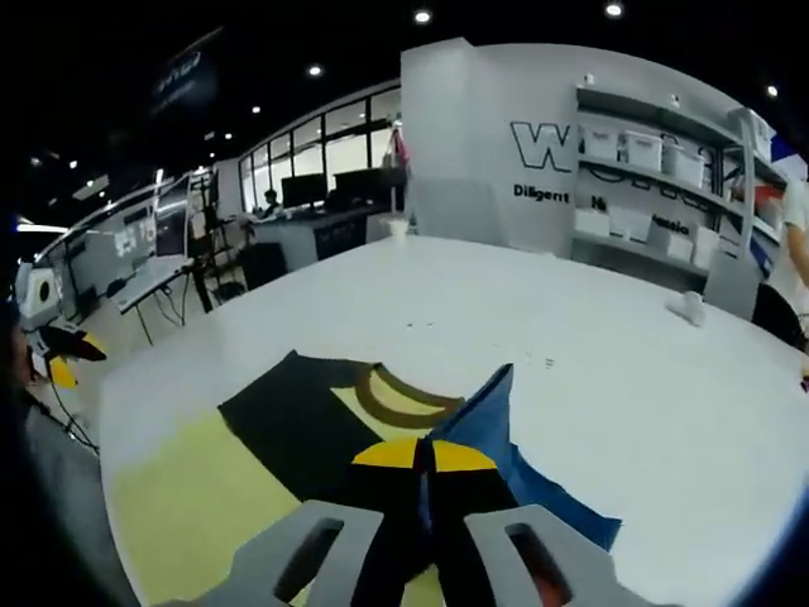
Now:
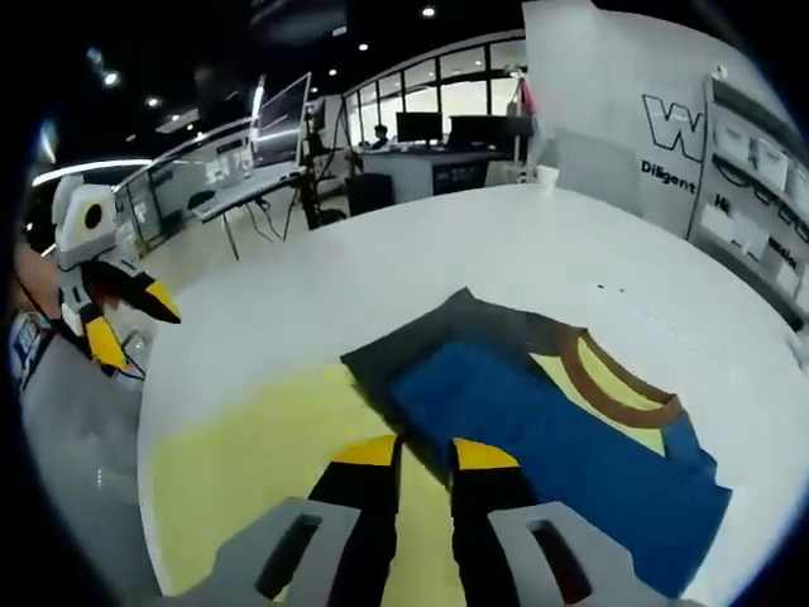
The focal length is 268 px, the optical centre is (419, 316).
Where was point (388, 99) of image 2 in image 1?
[279, 160]
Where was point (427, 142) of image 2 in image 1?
[312, 204]
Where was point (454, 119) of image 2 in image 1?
[337, 176]
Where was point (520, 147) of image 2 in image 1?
[396, 197]
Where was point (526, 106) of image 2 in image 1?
[400, 156]
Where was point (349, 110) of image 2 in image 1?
[243, 175]
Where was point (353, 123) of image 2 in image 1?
[247, 188]
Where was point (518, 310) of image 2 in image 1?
[328, 359]
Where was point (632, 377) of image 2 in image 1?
[417, 391]
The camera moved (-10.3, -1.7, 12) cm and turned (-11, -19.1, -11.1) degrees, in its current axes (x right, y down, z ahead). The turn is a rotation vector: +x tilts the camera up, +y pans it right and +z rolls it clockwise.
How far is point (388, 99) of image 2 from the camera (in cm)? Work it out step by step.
In image 1: (279, 160)
Lens distortion: too large to triangulate
Estimated depth ≈ 400.5 cm
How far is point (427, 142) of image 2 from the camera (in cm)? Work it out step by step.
In image 1: (312, 204)
Lens distortion: too large to triangulate
Estimated depth ≈ 241.5 cm
